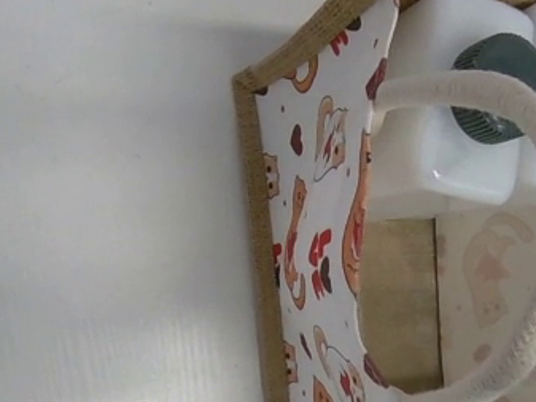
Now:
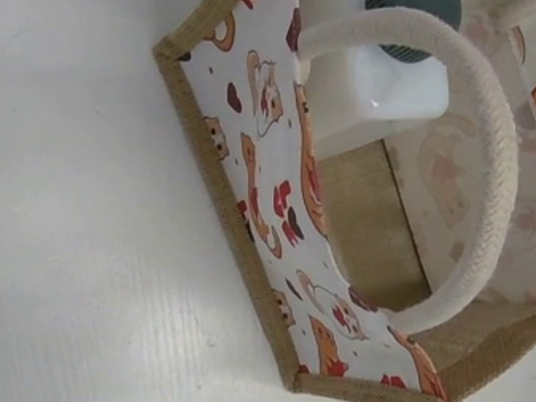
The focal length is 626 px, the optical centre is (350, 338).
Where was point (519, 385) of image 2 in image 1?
out of view
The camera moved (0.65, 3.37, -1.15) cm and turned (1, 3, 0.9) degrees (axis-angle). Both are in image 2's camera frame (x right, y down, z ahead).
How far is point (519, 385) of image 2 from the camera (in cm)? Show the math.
Match in image 1: out of view, so can't triangulate
Estimated depth ≈ 50.6 cm
